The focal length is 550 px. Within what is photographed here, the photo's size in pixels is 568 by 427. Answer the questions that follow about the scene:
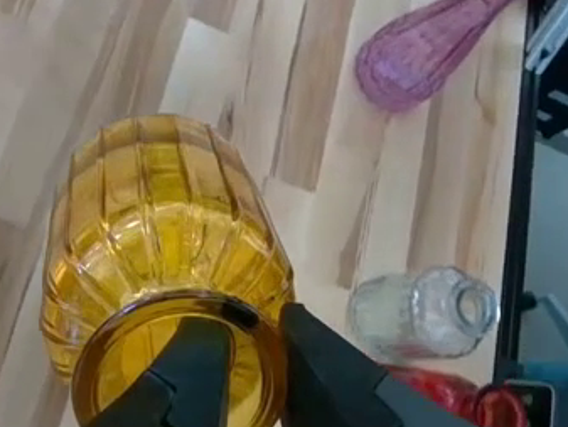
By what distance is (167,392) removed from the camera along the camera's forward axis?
0.07m

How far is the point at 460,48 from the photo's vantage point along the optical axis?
42.2 centimetres

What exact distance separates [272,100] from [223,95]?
0.04 m

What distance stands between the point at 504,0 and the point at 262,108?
0.17 m

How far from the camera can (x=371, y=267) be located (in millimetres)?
432

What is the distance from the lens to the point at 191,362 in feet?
0.25

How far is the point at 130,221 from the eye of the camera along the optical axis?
0.10m

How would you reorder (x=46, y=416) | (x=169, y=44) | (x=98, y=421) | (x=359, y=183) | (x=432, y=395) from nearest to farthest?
(x=98, y=421)
(x=46, y=416)
(x=432, y=395)
(x=169, y=44)
(x=359, y=183)

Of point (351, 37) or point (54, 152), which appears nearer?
point (54, 152)

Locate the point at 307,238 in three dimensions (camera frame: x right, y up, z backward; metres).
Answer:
(0.016, -0.019, -0.414)

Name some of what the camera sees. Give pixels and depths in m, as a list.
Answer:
- ribbed yellow vase (154, 264): 0.099 m

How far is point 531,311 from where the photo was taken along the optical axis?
1.57 metres

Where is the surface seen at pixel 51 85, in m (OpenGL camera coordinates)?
(-0.159, 0.088, -0.357)

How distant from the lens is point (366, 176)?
17.76 inches

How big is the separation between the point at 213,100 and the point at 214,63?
0.03m

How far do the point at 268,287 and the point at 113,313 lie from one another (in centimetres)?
3.0

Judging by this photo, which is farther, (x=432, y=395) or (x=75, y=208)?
(x=432, y=395)

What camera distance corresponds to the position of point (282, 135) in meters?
0.43
